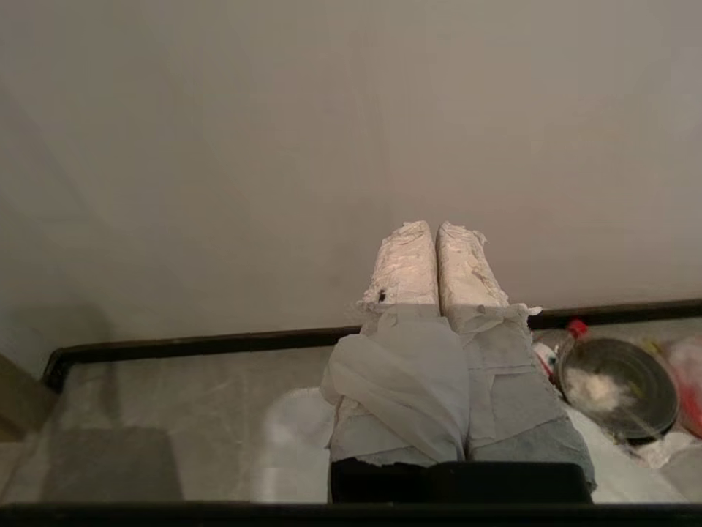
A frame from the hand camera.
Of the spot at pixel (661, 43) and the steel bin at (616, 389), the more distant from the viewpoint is the steel bin at (616, 389).
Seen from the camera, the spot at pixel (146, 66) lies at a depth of 0.502 m.
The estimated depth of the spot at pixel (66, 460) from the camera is 0.827 m.
